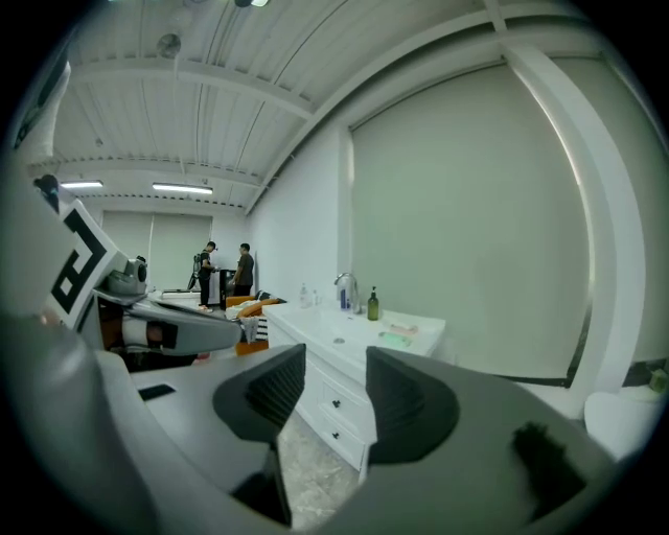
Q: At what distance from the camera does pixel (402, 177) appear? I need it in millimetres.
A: Approx. 974 mm.
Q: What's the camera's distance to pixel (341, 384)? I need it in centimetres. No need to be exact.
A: Approx. 48 cm.
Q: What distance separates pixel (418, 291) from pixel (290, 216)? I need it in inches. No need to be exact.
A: Approx. 68 in.
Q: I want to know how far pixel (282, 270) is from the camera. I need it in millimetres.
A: Approx. 2042 mm.
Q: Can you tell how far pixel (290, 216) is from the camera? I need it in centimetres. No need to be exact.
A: Approx. 194 cm.
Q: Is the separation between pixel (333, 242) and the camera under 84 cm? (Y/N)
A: N.
